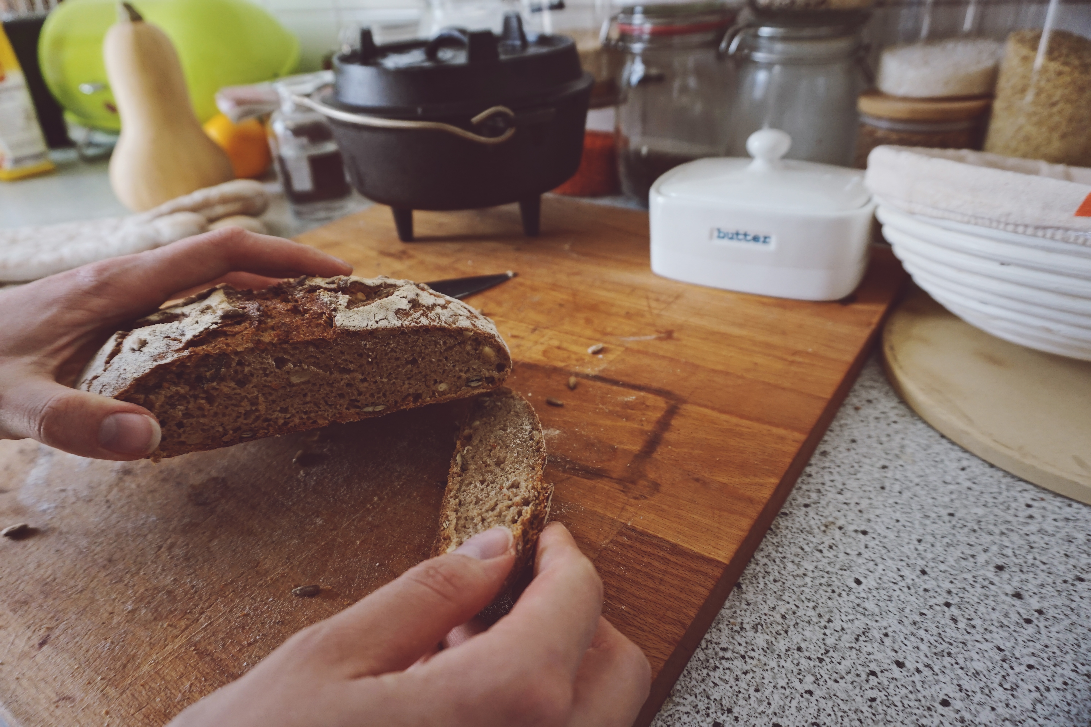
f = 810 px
Looking at the picture, what's the actual width of the glass jar with metal clip lid @ (800, 83)? Measure in mm. 123 mm.
Looking at the picture, what's the actual width of the white ceramic butter dish @ (763, 222)? Measure in mm. 166 mm.
So which is larger, the dutch oven lid @ (456, 70) or else the butter dish lid @ (767, 181)? The dutch oven lid.
camera to the white ceramic butter dish @ (763, 222) distance pls
Measure in mm. 597 mm.
